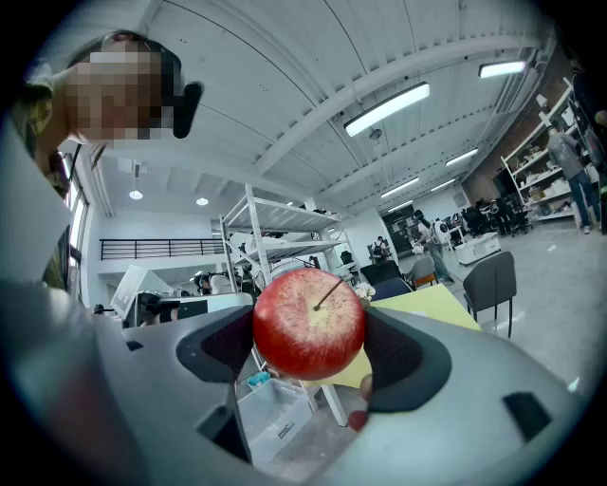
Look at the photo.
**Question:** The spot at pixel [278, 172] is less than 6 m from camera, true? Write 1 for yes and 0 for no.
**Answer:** 1

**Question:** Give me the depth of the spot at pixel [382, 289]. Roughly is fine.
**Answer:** 1.3 m

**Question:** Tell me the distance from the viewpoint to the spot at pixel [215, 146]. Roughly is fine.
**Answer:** 1.6 m

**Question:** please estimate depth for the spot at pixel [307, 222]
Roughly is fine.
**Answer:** 2.3 m

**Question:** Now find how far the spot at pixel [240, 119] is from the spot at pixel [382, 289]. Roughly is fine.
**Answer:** 2.5 m

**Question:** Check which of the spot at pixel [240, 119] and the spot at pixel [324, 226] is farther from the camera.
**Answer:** The spot at pixel [324, 226]

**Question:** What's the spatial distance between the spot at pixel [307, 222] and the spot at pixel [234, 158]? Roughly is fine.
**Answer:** 1.5 m

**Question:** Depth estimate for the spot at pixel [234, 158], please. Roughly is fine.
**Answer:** 1.9 m

